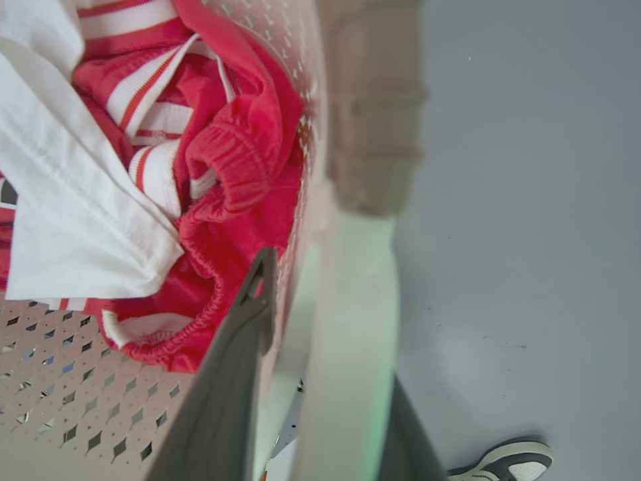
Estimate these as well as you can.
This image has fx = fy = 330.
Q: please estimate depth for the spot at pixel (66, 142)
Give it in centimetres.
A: 12.9 centimetres.
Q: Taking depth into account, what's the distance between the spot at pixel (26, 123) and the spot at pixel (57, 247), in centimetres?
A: 5.6 centimetres.
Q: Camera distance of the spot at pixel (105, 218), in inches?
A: 5.5 inches.
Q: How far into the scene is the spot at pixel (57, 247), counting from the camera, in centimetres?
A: 14.4 centimetres.
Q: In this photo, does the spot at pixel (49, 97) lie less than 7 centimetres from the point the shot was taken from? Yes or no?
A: No.
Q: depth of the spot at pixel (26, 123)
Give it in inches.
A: 4.8 inches.
